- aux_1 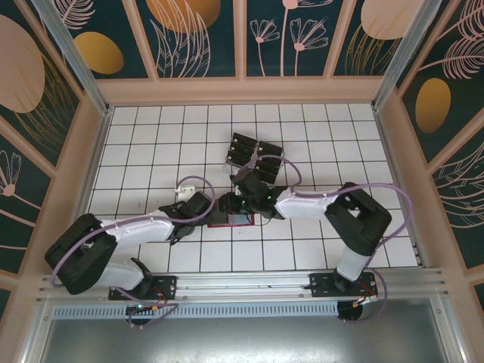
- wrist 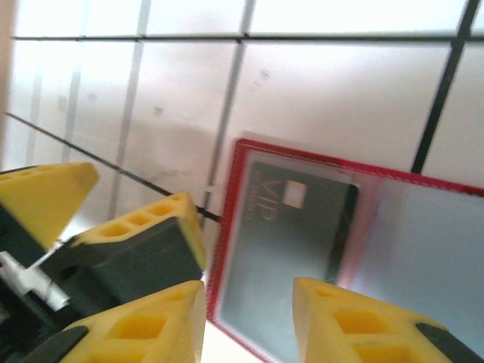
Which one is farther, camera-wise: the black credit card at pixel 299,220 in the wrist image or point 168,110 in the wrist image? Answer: point 168,110 in the wrist image
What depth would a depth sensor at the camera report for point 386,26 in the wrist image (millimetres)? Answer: approx. 117 mm
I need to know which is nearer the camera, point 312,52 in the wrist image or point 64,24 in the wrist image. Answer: point 312,52 in the wrist image
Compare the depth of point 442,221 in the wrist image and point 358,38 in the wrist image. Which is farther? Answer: point 358,38 in the wrist image
